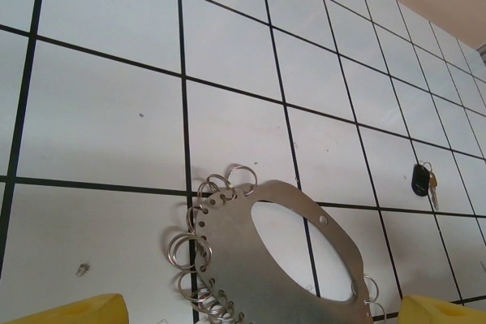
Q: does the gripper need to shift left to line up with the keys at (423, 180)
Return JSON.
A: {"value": false}
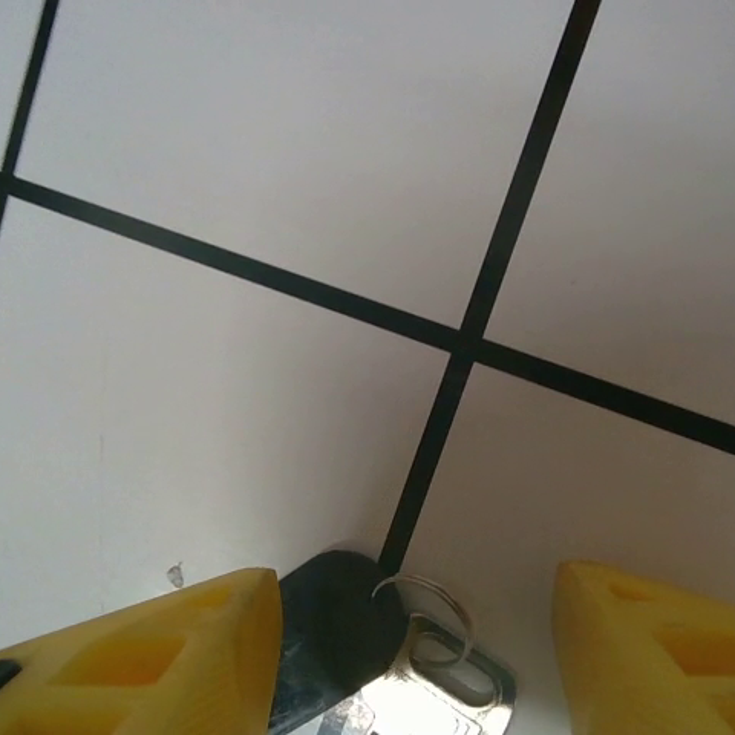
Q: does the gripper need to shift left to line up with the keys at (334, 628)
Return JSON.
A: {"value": true}
